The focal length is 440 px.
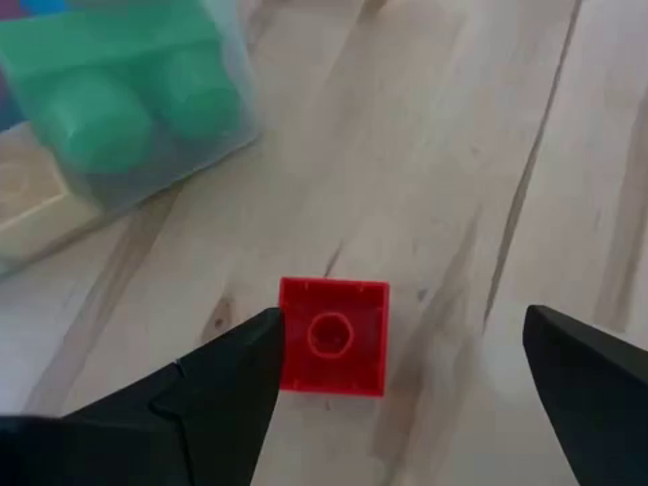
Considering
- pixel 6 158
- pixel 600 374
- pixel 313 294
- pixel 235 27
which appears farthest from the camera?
pixel 235 27

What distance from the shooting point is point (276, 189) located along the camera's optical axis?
0.17m

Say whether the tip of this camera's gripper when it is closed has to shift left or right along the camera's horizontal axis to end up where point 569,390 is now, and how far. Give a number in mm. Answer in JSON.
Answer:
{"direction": "right", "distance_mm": 27}

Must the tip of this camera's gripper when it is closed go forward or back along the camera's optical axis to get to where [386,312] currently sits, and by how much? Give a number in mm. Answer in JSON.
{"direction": "forward", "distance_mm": 19}

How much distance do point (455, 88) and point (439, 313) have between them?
3.64 inches

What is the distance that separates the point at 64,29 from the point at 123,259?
75mm

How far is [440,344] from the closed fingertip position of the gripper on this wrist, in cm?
4.1

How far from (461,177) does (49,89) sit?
0.14 metres

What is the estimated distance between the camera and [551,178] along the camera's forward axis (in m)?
0.16

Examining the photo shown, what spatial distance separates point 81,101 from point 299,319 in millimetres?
91

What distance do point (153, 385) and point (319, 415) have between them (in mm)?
81

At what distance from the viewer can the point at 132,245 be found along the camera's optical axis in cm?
16.6

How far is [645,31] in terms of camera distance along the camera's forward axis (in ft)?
0.57

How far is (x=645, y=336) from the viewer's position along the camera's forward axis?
13.5 centimetres

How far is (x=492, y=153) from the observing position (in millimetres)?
162

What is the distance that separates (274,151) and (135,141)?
0.05 m

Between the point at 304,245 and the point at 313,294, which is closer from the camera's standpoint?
the point at 313,294

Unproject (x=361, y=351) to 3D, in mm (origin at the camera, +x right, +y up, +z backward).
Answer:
(11, -31, -125)

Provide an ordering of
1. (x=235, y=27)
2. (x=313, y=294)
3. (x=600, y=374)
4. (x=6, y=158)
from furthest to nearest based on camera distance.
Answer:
(x=235, y=27)
(x=6, y=158)
(x=313, y=294)
(x=600, y=374)

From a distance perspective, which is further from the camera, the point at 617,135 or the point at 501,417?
the point at 617,135

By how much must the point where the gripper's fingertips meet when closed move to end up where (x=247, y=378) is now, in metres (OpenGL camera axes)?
(-0.036, -0.005, 0.025)

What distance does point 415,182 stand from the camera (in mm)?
162

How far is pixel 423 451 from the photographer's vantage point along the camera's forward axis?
0.435ft

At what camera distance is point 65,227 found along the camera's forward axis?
0.506 feet

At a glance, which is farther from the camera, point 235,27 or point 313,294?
point 235,27

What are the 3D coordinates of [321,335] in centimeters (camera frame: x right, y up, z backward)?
(0.0, -2.7, -12.7)

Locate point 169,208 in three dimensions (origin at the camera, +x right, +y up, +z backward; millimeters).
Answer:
(-57, 13, -169)
